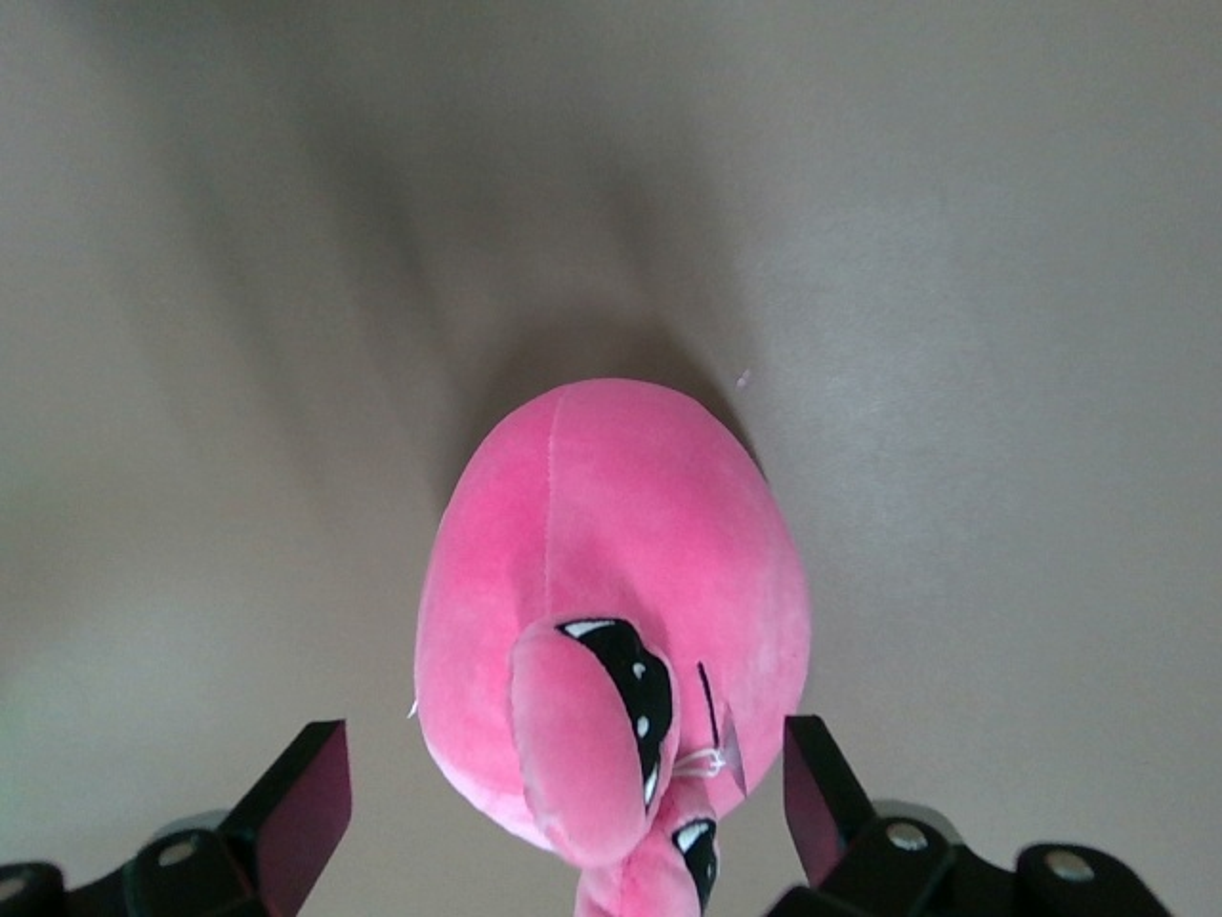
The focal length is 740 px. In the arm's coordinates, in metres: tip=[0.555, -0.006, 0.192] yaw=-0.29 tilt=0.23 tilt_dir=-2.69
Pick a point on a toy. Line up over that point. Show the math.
Toy: pixel (613, 639)
Going straight down, the gripper lands at: (590, 664)
Offset right in the picture: about 0.005 m
Offset up in the picture: about 0.001 m
Picture right, in the arm's axes = (cos(yaw), sin(yaw)) = (cos(-0.29), sin(-0.29)) = (0.958, -0.286)
Picture up, in the arm's axes = (-sin(yaw), cos(yaw)) = (0.286, 0.958)
Move = offset right * picture right + offset up * picture up = 0.005 * (0.958, -0.286) + 0.001 * (0.286, 0.958) = (0.005, 0.000) m
Goal = tip + move = (0.555, -0.006) + (0.005, 0.000) = (0.560, -0.006) m
Length of the move = sqrt(0.005^2 + 0.000^2) = 0.005 m
Already lined up (within 0.02 m)? 0.005 < 0.02, so yes
